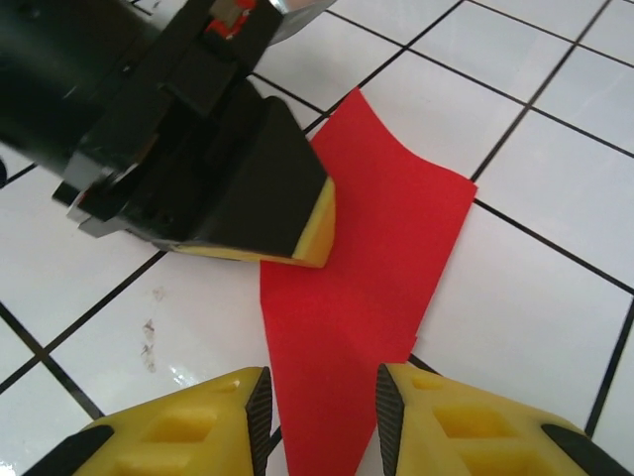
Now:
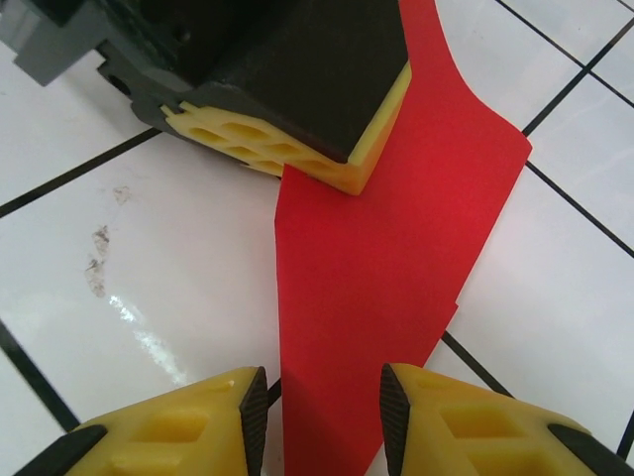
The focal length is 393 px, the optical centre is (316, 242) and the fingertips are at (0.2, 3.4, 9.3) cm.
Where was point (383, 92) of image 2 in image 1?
[311, 205]
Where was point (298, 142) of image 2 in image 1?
[256, 253]
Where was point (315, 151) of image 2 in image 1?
[269, 255]
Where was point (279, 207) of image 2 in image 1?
[262, 290]
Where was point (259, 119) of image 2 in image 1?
[226, 249]
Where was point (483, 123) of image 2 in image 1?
[432, 179]
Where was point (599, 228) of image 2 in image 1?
[550, 246]
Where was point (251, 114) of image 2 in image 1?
[220, 247]
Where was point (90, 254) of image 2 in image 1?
[142, 342]
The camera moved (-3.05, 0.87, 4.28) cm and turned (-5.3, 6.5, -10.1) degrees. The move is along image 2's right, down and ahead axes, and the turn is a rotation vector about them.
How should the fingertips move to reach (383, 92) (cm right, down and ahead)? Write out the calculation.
In image 1: (311, 205)
Lens distortion: small
Without the rotation = (311, 205) rotated by (5.3, -6.5, 10.1) degrees = (276, 163)
Disparity in x = 276 − 383 = -107 px
Pixels from centre = 276 − 316 = -40 px
Depth = (focal length × move right − pixels from centre × move ahead) / disparity = (393 × (-3.05) − (-40) × 4.28) / (-107) = (-1198.65 − (-171.2)) / (-107) = -1027.45 / (-107) = 9.6 cm
Right of the camera = (x − centre x) × depth / focal length = (383 − 316) × 9.6 / 393 = 1.6 cm
Down from the camera = (y − centre y) × depth / focal length = (92 − 242) × 9.6 / 393 = -3.7 cm
Offset = (right, down, depth) − fingertips = (1.6, -3.7, 9.6) − (0.2, 3.4, 9.3) = (1.4, -7.1, 0.3) cm
Between the fingers? no
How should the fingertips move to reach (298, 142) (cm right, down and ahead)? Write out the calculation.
In image 1: (256, 253)
Lens distortion: small
Without the rotation = (256, 253) rotated by (5.3, -6.5, 10.1) degrees = (212, 202)
Disparity in x = 212 − 298 = -86 px
Pixels from centre = 212 − 316 = -104 px
Depth = (focal length × move right − pixels from centre × move ahead) / disparity = (393 × (-3.05) − (-104) × 4.28) / (-86) = (-1198.65 − (-445.12)) / (-86) = -753.53 / (-86) = 8.8 cm
Right of the camera = (x − centre x) × depth / focal length = (298 − 316) × 8.8 / 393 = -0.4 cm
Down from the camera = (y − centre y) × depth / focal length = (142 − 242) × 8.8 / 393 = -2.2 cm
Offset = (right, down, depth) − fingertips = (-0.4, -2.2, 8.8) − (0.2, 3.4, 9.3) = (-0.6, -5.6, -0.5) cm
Between the fingers? no
